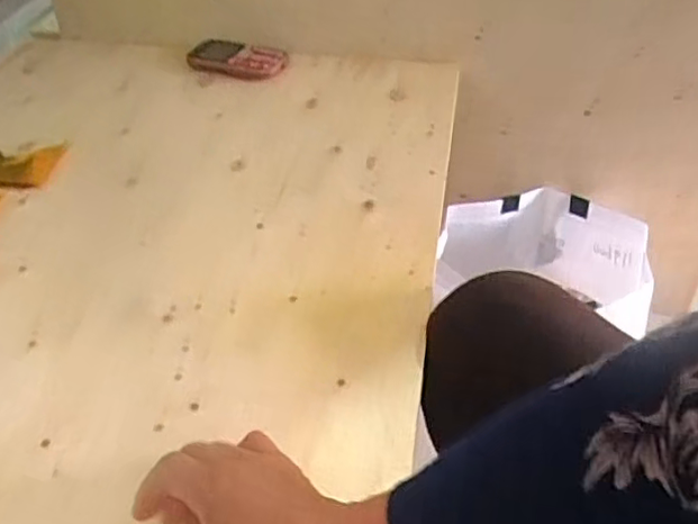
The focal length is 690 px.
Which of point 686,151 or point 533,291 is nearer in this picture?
point 533,291

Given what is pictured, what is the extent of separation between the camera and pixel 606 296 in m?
1.072

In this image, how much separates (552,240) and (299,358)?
2.083 ft

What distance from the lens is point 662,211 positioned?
1.052 m

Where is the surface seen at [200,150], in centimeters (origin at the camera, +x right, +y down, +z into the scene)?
(-16.7, -12.6, 79.0)

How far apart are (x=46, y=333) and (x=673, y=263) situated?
93.9 centimetres

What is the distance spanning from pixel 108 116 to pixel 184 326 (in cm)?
41.1

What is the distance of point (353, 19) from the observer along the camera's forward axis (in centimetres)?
100.8

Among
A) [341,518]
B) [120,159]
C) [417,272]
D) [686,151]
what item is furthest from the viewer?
[686,151]

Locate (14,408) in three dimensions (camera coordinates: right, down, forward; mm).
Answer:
(-251, 110, 532)

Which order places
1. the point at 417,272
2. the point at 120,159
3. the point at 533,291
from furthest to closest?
1. the point at 120,159
2. the point at 417,272
3. the point at 533,291

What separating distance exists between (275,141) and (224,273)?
241mm

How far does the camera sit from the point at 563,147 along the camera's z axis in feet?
3.373

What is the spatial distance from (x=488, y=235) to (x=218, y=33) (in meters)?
0.518

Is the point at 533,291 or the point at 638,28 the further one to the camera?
the point at 638,28

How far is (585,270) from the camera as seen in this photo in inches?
41.90

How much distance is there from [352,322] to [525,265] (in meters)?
0.595

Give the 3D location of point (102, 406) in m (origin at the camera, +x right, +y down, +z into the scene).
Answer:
(-0.185, 0.109, 0.530)

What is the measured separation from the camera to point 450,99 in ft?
3.287

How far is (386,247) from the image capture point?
0.652 m

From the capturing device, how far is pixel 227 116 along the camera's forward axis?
2.765 ft

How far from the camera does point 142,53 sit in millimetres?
981

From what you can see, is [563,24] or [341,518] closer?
[341,518]
